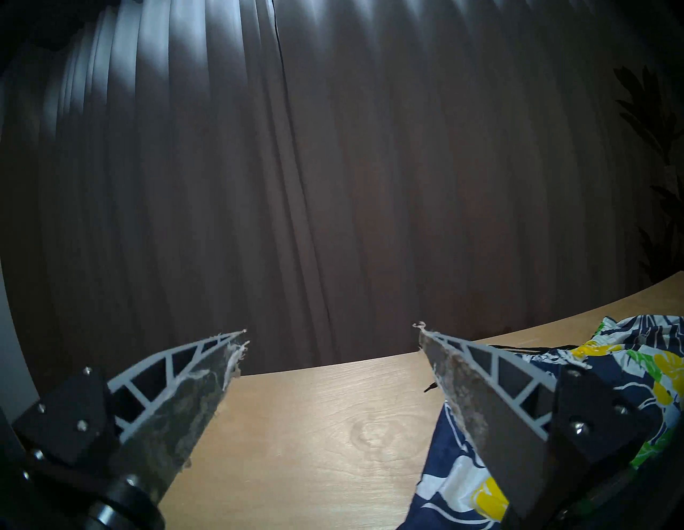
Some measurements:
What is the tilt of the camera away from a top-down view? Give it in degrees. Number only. 81
